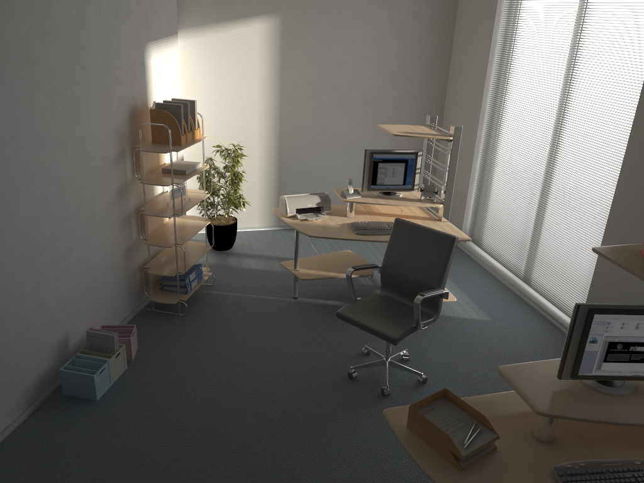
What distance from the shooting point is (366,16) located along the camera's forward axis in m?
5.88

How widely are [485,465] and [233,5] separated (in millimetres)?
4850

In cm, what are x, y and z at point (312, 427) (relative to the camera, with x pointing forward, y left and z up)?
(345, 6, -115)

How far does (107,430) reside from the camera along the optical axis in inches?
132

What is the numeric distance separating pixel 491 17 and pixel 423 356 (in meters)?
3.43

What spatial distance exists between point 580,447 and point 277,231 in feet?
14.8

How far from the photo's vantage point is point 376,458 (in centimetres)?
324

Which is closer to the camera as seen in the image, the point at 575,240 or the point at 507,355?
the point at 507,355

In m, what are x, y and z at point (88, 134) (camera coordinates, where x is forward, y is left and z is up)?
(3.71, 1.55, 0.71)

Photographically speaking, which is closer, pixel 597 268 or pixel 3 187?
pixel 3 187

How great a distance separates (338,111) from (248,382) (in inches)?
136

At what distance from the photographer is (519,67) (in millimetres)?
5198

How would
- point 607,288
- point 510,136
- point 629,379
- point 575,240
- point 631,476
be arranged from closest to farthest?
point 631,476 < point 629,379 < point 607,288 < point 575,240 < point 510,136

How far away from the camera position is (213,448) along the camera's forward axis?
128 inches

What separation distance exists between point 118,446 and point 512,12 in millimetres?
4897

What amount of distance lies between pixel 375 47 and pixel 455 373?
366 cm

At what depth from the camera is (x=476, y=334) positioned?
457cm

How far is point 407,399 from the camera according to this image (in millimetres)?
3752

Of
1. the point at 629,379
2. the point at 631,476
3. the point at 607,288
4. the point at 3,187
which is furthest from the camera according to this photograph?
the point at 607,288

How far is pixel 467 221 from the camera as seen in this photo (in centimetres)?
623

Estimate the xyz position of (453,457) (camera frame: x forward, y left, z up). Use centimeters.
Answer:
(222, -52, -86)

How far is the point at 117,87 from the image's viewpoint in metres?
3.96

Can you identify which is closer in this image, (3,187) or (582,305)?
(582,305)
